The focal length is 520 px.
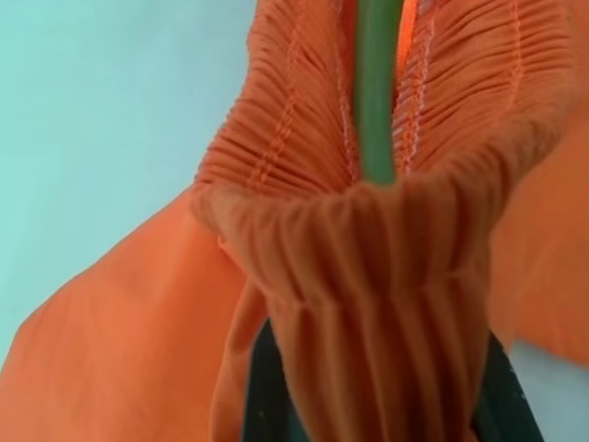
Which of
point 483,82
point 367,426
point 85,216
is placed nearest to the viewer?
point 367,426

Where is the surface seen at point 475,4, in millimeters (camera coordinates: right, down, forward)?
(32, -38, 90)

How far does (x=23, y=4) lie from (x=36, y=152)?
0.349ft

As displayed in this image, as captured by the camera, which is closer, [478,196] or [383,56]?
[478,196]

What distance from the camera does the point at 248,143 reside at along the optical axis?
0.253 ft

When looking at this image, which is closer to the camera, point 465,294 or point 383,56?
point 465,294

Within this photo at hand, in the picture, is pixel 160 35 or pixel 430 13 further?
pixel 160 35

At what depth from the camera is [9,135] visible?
28.2 cm

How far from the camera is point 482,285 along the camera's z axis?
0.070 m

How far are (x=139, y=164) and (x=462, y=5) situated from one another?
7.68 inches

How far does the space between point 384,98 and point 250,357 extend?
1.83 inches

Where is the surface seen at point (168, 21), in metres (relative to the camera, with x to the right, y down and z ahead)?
(-0.068, -0.107, 0.279)

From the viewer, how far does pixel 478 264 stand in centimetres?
6.9

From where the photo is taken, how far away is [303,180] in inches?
3.13

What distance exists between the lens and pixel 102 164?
261mm

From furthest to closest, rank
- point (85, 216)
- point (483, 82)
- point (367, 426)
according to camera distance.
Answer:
point (85, 216) > point (483, 82) > point (367, 426)

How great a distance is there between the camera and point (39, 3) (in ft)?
1.015

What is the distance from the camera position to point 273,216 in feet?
0.211

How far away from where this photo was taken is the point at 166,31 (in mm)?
277

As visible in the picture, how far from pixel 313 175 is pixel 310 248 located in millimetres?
20

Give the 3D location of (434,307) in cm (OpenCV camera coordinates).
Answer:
(1.8, 1.1, 6.6)
